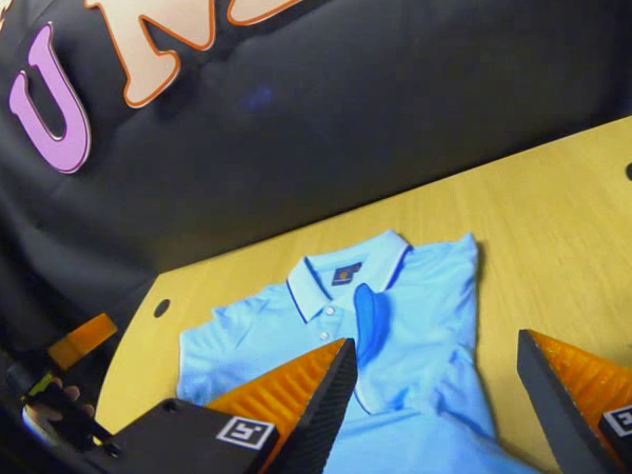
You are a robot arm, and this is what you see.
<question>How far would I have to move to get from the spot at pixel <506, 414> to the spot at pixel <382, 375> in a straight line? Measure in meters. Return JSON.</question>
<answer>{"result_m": 0.112}</answer>
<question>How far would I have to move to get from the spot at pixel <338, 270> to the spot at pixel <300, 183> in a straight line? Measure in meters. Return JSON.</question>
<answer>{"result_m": 0.155}</answer>
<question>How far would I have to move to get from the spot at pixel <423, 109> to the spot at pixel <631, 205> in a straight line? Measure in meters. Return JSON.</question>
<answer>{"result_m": 0.282}</answer>
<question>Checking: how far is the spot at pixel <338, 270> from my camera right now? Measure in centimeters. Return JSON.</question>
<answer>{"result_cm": 43.5}</answer>
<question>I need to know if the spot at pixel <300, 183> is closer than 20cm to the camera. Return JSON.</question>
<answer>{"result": false}</answer>
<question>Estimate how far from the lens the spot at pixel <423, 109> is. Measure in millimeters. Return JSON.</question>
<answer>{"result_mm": 377}</answer>
